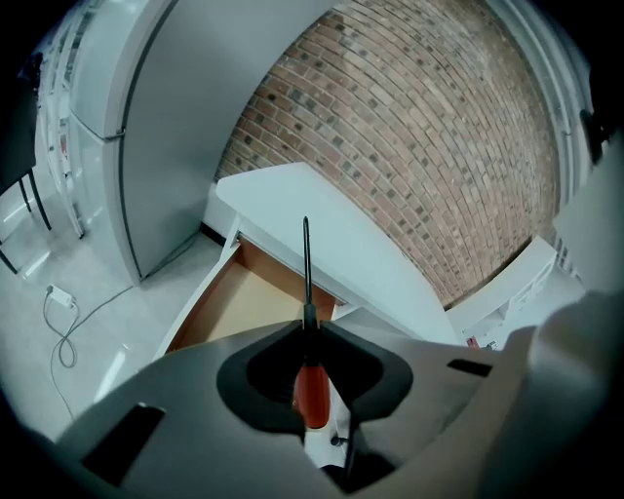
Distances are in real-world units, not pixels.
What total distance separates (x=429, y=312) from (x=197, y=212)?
1.259 metres

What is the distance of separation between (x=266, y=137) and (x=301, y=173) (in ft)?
1.200

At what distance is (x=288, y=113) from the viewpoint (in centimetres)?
51.9

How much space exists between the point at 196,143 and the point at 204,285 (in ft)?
1.754

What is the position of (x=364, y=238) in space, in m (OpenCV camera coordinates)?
(0.164, -0.035, 0.438)

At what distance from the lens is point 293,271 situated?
0.318 m

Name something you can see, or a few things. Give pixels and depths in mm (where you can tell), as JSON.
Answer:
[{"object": "open drawer", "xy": [233, 303], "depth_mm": 329}, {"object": "screwdriver", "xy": [312, 395]}, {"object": "table", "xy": [322, 213], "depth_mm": 326}, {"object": "brick wall", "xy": [429, 145], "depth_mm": 504}]

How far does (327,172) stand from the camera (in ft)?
2.174

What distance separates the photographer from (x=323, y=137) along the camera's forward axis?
572 mm

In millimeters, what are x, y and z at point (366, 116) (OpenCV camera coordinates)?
(241, -582, 491)

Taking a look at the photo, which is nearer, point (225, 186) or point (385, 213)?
point (225, 186)

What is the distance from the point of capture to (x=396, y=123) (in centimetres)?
48.4

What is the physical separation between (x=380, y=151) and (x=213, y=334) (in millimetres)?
898

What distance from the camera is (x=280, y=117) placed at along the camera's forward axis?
531mm

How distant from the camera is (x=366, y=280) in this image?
25.4cm

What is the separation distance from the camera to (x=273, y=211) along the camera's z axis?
20.4 cm

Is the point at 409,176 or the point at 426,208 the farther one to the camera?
the point at 426,208

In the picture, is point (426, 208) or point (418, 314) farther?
point (426, 208)
